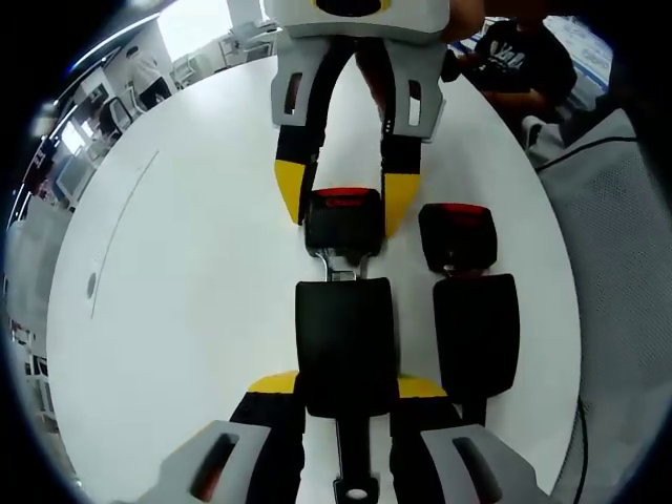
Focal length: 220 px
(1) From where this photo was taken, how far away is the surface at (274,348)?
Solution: 133 mm
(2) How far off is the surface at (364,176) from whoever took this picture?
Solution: 177 mm
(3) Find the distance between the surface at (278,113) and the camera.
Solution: 103 mm
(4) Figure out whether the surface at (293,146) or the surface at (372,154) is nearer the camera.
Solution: The surface at (293,146)
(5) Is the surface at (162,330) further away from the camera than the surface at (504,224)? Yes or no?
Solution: No
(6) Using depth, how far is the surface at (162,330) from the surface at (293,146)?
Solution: 178 mm
